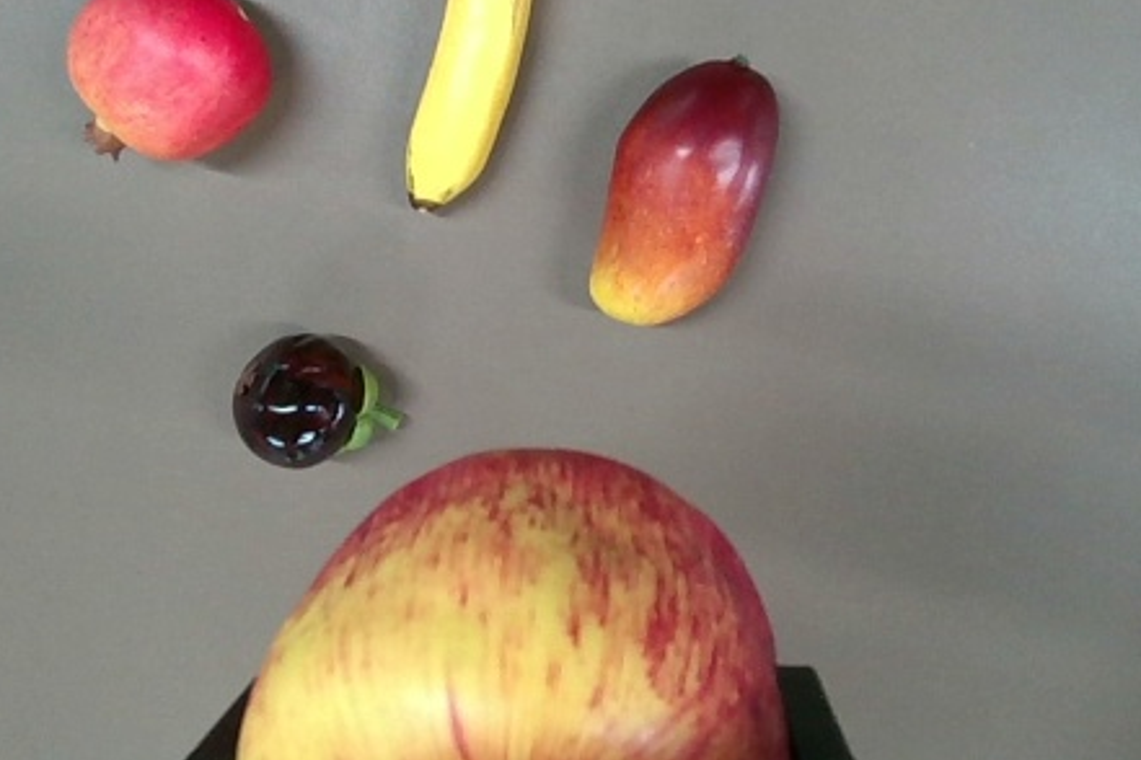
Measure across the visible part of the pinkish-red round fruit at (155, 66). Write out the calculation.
Actual span ≈ 7.7 cm
Endpoints: (79, 90), (259, 34)
Span in pixels = √((259 - 79)² + (90 - 34)²) = 189 px
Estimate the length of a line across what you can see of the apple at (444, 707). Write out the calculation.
Actual span ≈ 6.4 cm
Endpoints: (249, 707), (780, 707)
Span in pixels = 780 - 249 = 531 px
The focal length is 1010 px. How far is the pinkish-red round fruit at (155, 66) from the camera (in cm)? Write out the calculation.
Distance = focal length × actual span / span in pixels = 1010 × 7.7 / 189 = 41.1 cm
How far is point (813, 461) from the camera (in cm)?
49.9
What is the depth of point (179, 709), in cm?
54.1
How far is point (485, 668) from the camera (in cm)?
10.7
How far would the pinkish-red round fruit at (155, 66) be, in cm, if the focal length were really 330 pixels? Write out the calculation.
Distance = focal length × actual span / span in pixels = 330 × 7.7 / 189 = 13.4 cm
